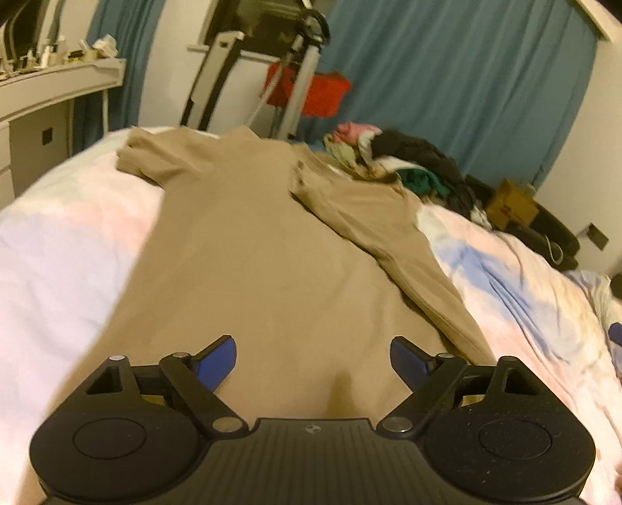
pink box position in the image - not in this picture
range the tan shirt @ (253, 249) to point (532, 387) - 26 centimeters
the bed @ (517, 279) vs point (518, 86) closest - the bed @ (517, 279)
